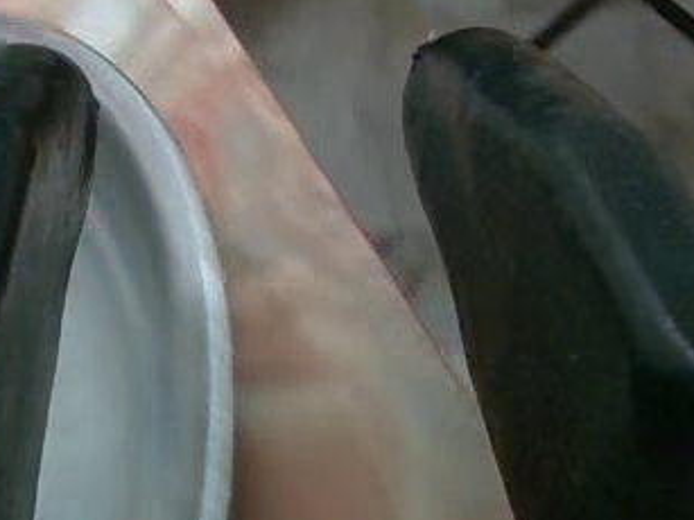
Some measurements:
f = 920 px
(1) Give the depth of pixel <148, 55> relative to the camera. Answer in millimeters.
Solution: 187 mm
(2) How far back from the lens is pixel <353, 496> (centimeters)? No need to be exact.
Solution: 11 cm
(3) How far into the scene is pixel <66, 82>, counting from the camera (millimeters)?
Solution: 96 mm
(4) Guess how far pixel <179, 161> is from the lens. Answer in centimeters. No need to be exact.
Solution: 13 cm
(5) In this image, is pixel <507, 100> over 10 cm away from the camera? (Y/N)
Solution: N
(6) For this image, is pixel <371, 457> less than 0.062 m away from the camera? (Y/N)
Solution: N
